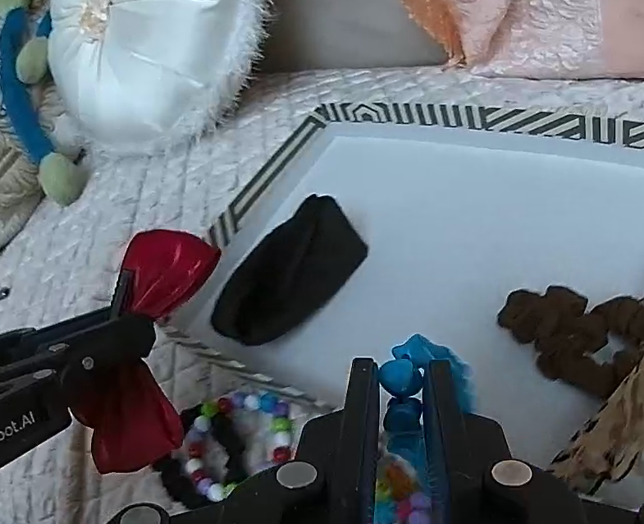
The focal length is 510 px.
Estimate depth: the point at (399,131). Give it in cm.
Roughly 38.7 cm.
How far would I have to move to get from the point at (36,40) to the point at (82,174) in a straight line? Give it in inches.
Roughly 9.3 in.
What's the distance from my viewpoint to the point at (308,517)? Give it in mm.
Roughly 73 mm.
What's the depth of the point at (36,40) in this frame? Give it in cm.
Roughly 61.6 cm.
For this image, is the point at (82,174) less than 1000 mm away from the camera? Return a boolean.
True
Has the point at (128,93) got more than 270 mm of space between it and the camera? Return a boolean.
True
